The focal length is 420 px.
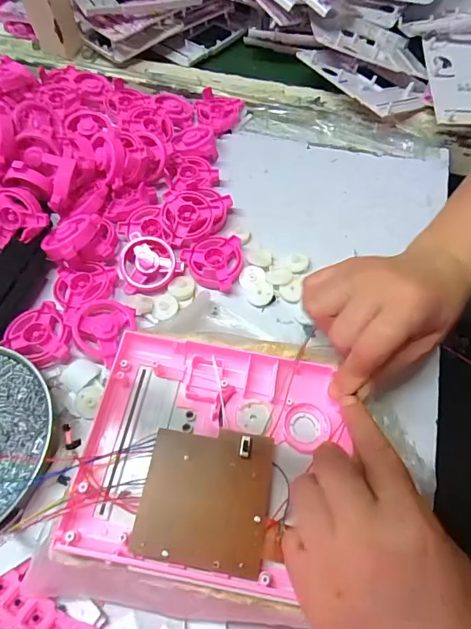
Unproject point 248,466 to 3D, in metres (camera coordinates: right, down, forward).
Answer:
(0.008, 0.091, 0.258)

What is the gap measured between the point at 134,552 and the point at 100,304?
0.590ft

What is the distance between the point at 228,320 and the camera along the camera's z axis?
1.144ft

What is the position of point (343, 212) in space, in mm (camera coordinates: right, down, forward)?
(109, -104, 415)

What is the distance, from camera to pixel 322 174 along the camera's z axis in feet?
1.431

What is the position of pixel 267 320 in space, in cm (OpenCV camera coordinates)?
(2.7, 0.4, 35.1)

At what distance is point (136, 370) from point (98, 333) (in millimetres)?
60

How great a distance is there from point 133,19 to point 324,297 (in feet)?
1.437

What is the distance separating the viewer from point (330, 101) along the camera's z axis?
1.510 ft

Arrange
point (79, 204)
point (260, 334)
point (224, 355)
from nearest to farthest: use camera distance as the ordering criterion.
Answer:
point (224, 355)
point (260, 334)
point (79, 204)

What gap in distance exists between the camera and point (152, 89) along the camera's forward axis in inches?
19.17

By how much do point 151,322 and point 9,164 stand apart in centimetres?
20.2

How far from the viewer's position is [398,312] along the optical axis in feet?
0.820

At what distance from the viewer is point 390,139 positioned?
439 millimetres

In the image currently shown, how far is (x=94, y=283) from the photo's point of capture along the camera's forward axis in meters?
0.355

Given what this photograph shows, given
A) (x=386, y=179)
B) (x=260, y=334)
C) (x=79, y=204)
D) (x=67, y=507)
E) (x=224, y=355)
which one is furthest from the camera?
(x=386, y=179)

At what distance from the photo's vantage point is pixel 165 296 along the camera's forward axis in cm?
35.8

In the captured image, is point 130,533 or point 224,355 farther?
point 224,355

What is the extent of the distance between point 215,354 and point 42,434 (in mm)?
134

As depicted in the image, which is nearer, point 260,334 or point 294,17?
point 260,334

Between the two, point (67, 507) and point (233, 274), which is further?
point (233, 274)

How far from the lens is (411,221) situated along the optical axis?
1.303 ft

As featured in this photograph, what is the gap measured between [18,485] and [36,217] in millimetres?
209
